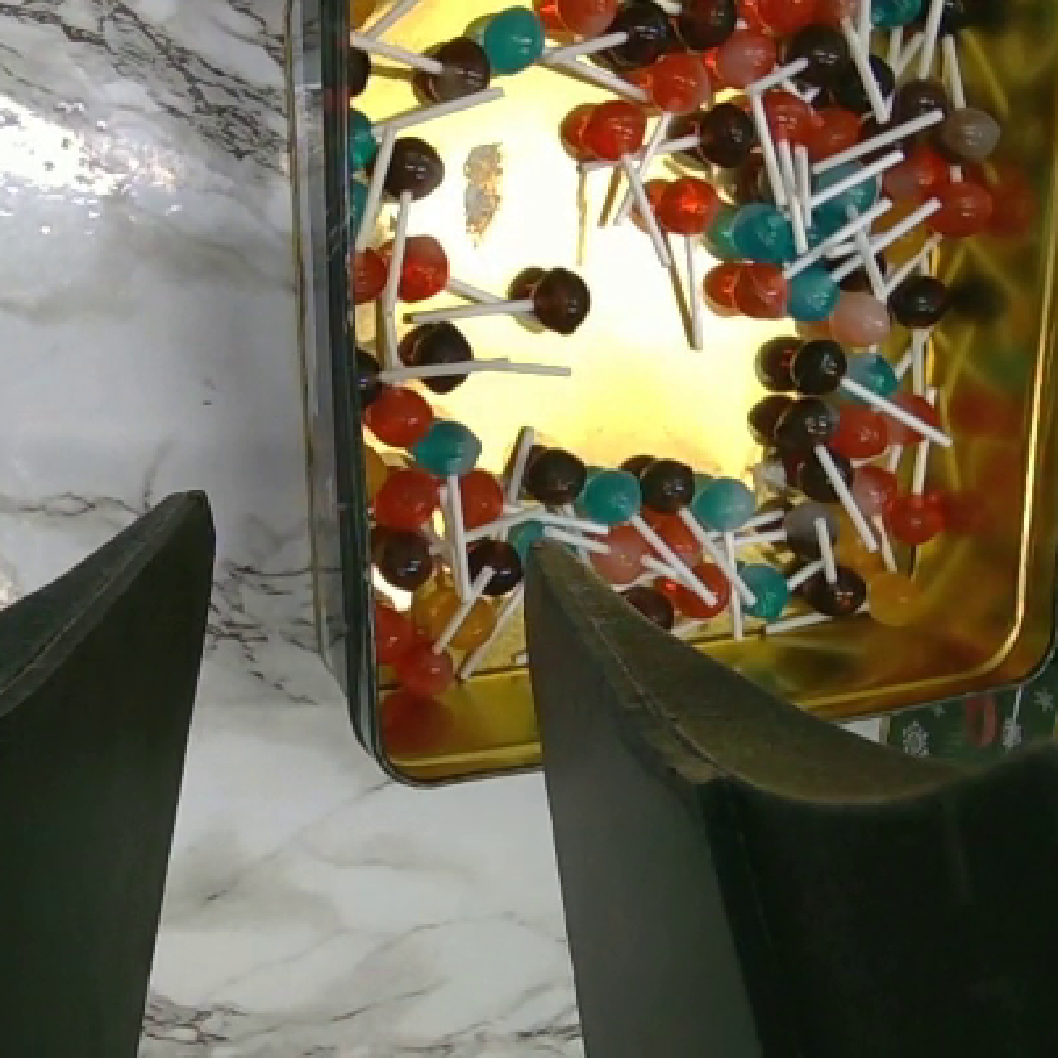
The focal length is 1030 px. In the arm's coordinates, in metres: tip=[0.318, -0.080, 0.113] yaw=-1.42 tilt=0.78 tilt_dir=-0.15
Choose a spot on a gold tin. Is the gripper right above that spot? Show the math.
Gold tin: at (1004, 367)
Going straight down, the gripper lands at: (263, 463)
Error right in the picture ≈ 0.179 m
Error up in the picture ≈ 0.020 m
Picture right, in the arm's axes = (cos(yaw), sin(yaw)) = (cos(-1.42), sin(-1.42)) = (0.150, -0.989)
Picture up, in the arm's axes = (-sin(yaw), cos(yaw)) = (0.989, 0.150)
Move = error right × picture right + error up × picture up = 0.179 × (0.150, -0.989) + 0.020 × (0.989, 0.150) = (0.047, -0.174) m
Goal = tip + move = (0.318, -0.080) + (0.047, -0.174) = (0.365, -0.254) m
Distance to move = √(0.047² + (-0.174)²) = 0.180 m
Lined up (within 0.02 m)? 0.180 ≥ 0.02, so no
